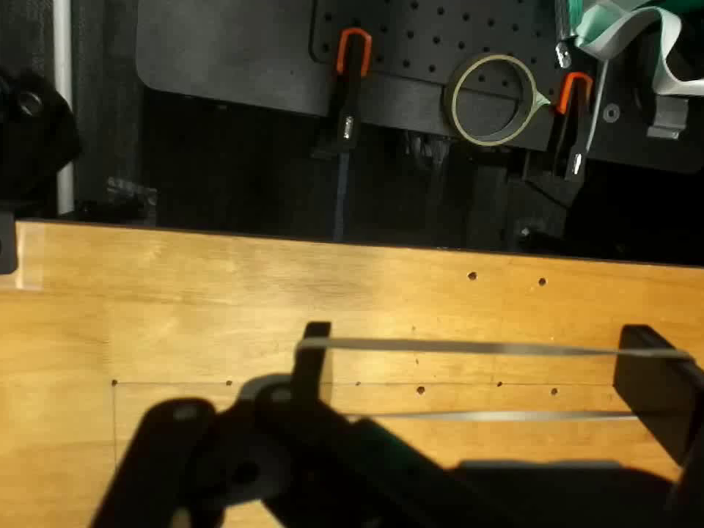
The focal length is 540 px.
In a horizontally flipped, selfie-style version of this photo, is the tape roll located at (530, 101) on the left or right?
Left
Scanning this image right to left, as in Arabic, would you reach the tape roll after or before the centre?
Before
